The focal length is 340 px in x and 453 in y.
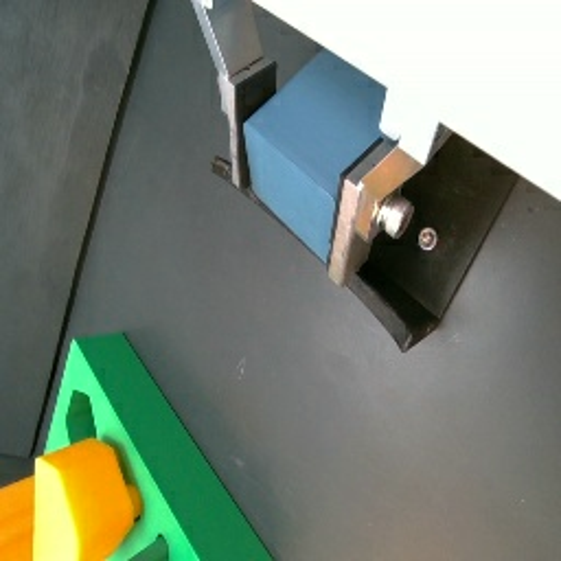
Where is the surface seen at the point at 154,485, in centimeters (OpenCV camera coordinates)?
(-8.7, 11.1, 24.9)

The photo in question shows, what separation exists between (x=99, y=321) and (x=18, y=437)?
0.203 metres

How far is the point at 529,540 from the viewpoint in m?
0.169

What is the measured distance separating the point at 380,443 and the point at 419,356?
0.048 meters

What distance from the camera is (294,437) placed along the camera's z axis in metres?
0.242

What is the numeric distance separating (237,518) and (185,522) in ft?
0.138

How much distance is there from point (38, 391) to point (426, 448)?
1.500 ft

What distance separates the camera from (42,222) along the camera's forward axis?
0.370 meters

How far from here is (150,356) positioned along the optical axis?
1.082ft

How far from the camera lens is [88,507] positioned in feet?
0.743

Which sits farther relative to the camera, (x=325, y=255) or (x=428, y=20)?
(x=325, y=255)

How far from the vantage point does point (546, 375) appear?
0.165 m

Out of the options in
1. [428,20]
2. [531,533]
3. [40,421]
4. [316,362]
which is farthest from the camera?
[40,421]

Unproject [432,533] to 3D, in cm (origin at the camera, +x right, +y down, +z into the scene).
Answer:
(9.0, 10.7, 19.3)

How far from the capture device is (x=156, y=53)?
326mm

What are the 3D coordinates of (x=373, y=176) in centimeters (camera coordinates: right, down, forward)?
(3.1, -2.5, 10.6)

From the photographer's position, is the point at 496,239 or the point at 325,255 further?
the point at 496,239

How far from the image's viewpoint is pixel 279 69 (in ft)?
0.822

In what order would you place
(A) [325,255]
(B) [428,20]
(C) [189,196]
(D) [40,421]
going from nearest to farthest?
(B) [428,20] → (A) [325,255] → (C) [189,196] → (D) [40,421]

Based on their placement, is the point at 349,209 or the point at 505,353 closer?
the point at 349,209

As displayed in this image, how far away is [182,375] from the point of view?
1.000 ft

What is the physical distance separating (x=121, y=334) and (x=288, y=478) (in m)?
0.207

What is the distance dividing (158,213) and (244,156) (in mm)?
192
